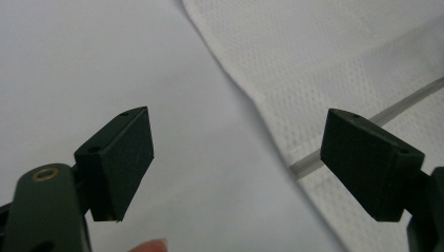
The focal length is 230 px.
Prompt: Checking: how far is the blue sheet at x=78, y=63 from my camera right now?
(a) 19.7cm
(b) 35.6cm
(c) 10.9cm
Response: a

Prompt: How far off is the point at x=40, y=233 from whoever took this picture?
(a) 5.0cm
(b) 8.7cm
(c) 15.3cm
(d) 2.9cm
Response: a

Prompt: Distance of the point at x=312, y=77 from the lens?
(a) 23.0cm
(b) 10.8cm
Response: a

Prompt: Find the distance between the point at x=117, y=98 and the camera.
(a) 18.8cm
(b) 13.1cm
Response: a

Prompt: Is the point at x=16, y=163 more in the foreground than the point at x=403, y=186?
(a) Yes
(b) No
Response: b

